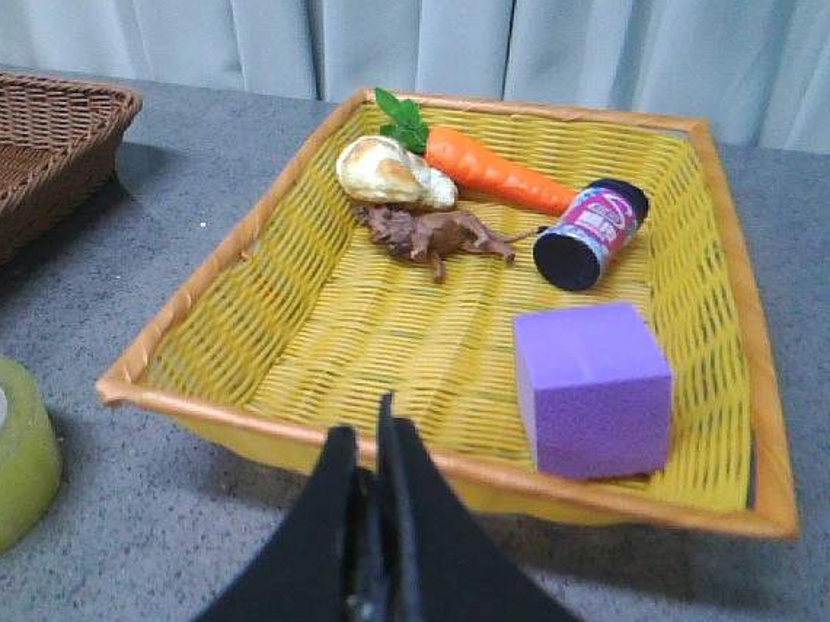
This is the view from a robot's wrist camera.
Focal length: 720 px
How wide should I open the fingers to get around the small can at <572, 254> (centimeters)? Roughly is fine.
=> About 4 centimeters across.
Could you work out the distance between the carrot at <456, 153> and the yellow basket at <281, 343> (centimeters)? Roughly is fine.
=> They're about 22 centimeters apart.
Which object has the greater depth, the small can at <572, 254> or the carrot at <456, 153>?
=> The carrot is further.
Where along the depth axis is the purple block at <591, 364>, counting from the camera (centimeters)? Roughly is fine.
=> Close to 32 centimeters.
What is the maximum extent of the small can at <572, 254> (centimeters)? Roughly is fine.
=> About 9 centimeters.
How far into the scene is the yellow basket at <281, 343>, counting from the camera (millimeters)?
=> About 438 millimeters.
